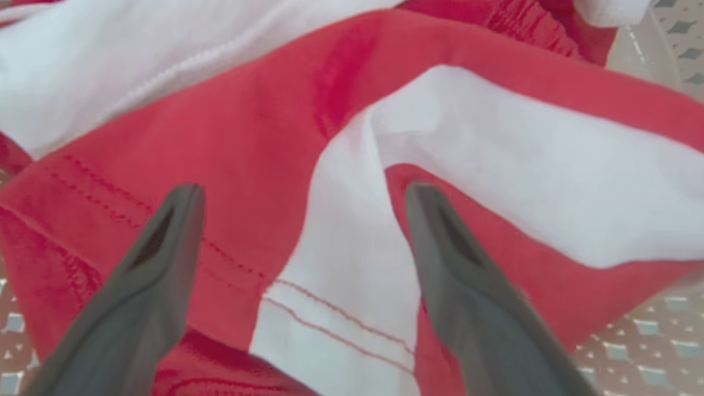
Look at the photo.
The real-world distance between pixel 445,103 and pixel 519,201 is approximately 3.2cm.
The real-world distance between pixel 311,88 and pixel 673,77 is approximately 17.5cm.
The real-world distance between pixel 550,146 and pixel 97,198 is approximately 9.7cm.
